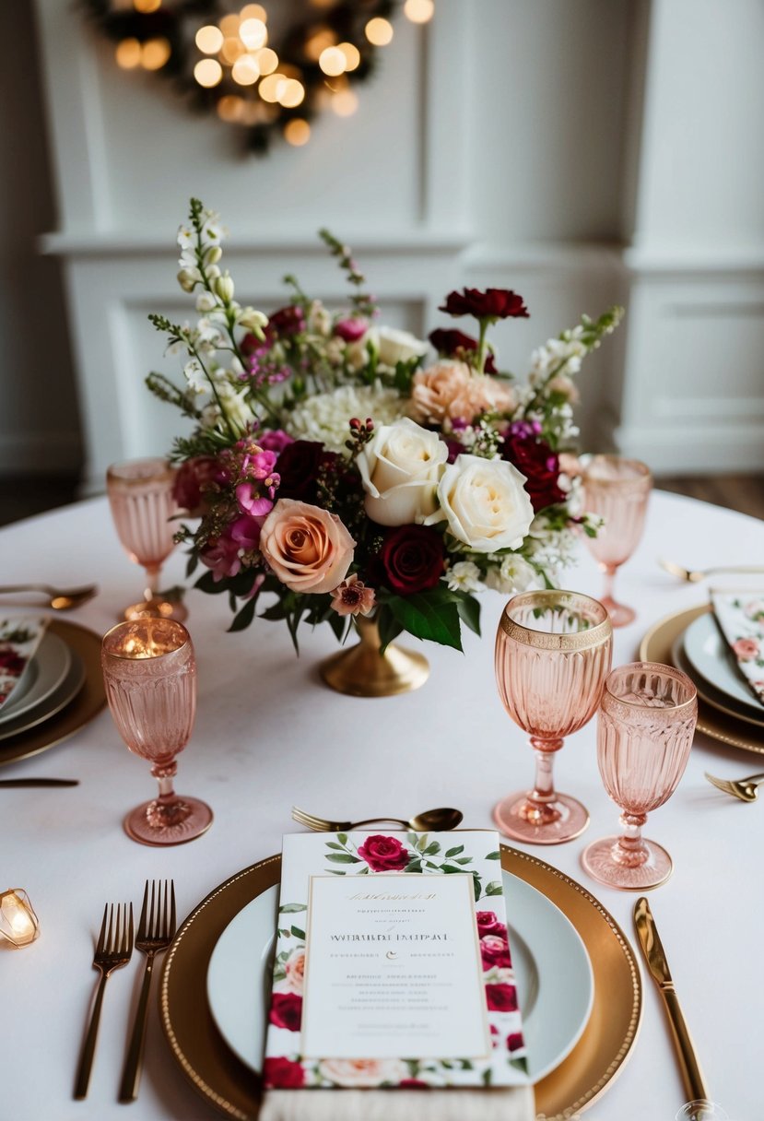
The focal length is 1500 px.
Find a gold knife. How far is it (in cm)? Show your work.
Pixel: (670, 1001)
Edge pixels: (639, 901), (701, 1100)
Size in pixels = sqrt((701 - 639)**2 + (1100 - 901)**2) = 208 px
Real size ~ 14.1 cm
Depth = focal length * real size / size in pixels = 1500 * 14.1 / 208 = 101.7 cm
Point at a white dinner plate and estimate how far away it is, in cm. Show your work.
Pixel: (530, 949)
Edge pixels: (207, 976), (591, 976)
Size in pixels = 591 - 207 = 384 px
Real size ~ 25.6 cm
Depth = focal length * real size / size in pixels = 1500 * 25.6 / 384 = 100.0 cm
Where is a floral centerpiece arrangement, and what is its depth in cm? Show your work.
Pixel: (367, 452)
Edge pixels: (148, 378), (595, 529)
Size in pixels = sqrt((595 - 148)**2 + (529 - 378)**2) = 472 px
Real size ~ 39.9 cm
Depth = focal length * real size / size in pixels = 1500 * 39.9 / 472 = 126.8 cm
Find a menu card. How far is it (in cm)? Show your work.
Pixel: (393, 964)
Edge pixels: (375, 834), (409, 1085)
Size in pixels = sqrt((409 - 375)**2 + (1085 - 834)**2) = 253 px
Real size ~ 16.8 cm
Depth = focal length * real size / size in pixels = 1500 * 16.8 / 253 = 99.6 cm
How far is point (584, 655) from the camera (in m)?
1.124
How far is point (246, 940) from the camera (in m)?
1.032
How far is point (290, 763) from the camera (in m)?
1.272
